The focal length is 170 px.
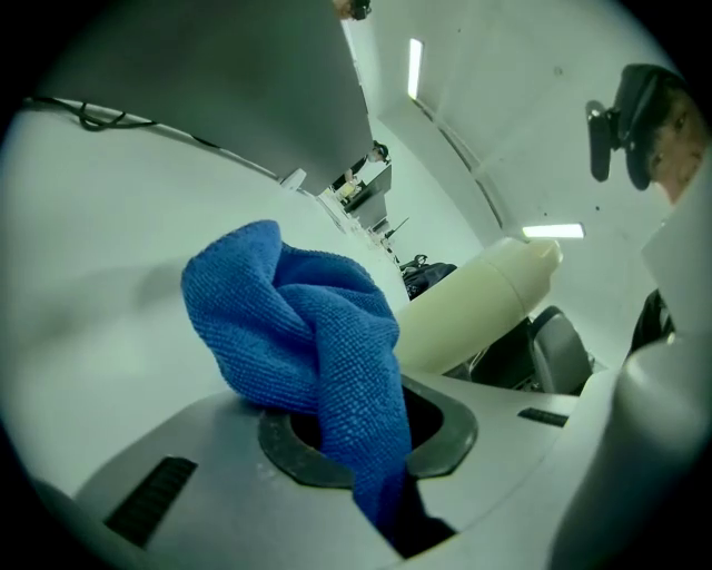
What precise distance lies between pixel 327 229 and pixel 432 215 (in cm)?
324.9

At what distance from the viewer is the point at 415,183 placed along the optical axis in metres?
2.899

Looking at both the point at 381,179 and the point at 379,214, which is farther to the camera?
the point at 379,214

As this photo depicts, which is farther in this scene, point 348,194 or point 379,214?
point 379,214

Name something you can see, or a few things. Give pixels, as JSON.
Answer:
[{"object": "container", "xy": [480, 301]}]

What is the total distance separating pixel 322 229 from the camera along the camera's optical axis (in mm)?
392

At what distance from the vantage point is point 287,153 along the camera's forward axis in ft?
0.833

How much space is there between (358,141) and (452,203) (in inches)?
136.19

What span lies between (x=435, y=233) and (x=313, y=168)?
10.801 ft

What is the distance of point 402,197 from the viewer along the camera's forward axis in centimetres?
298.3

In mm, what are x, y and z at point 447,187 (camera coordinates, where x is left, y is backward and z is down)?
(-1786, -2873, -1934)

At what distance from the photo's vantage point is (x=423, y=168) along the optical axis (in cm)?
281.8

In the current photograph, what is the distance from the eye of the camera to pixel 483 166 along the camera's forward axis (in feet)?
7.647

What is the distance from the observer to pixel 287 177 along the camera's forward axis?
0.319 metres

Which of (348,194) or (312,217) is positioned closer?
(312,217)

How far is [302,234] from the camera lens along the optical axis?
286 millimetres

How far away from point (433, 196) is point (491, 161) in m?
1.273

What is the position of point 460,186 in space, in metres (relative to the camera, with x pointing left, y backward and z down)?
(-2.070, -2.849, -1.993)
